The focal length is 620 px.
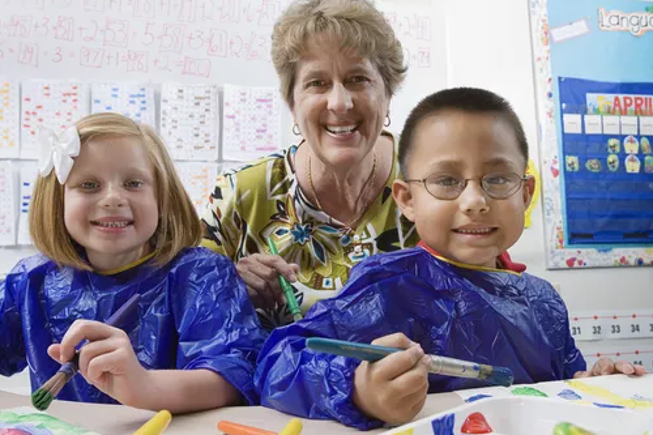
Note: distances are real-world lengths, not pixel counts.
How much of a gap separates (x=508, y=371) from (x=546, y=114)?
1.97m

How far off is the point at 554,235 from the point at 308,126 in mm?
1519

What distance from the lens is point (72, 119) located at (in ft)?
6.95

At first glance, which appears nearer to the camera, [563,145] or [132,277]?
[132,277]

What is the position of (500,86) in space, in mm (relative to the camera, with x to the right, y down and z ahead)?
(699, -524, 2472)

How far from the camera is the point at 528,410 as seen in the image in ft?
2.01

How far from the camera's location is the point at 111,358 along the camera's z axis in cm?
70

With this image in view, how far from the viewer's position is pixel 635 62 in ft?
8.38

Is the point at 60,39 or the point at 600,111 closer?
the point at 60,39

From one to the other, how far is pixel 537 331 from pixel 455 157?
0.30 metres

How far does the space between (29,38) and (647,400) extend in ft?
6.89

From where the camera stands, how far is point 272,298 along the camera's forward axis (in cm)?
122

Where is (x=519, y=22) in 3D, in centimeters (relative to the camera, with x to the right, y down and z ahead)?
(78, -79, 250)

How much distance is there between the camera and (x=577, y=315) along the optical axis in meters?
2.47

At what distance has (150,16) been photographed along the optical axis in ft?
7.17

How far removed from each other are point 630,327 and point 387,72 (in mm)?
1779

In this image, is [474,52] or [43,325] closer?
[43,325]

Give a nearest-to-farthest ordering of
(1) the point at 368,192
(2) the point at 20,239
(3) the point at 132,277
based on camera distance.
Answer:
(3) the point at 132,277, (1) the point at 368,192, (2) the point at 20,239

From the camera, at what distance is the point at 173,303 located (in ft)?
3.26

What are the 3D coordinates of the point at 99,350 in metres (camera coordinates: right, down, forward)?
(-0.25, 0.15, 0.70)

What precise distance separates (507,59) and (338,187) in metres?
1.41

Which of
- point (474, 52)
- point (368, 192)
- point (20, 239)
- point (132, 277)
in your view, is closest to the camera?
point (132, 277)

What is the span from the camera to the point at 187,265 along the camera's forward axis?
3.36ft
